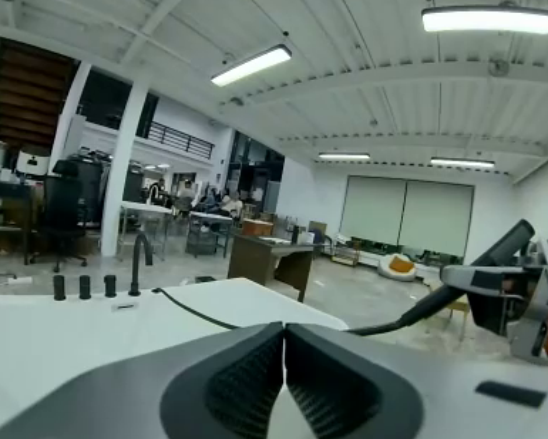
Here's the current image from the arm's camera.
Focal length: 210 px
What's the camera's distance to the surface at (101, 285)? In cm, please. About 189.2 centimetres
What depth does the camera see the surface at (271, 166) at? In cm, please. About 543.5 centimetres
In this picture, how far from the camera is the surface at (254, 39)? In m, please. About 2.054 metres
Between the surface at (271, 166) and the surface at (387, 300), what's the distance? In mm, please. About 4033 millimetres
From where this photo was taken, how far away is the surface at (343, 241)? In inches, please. About 206.1 inches
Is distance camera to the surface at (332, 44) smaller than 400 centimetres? Yes
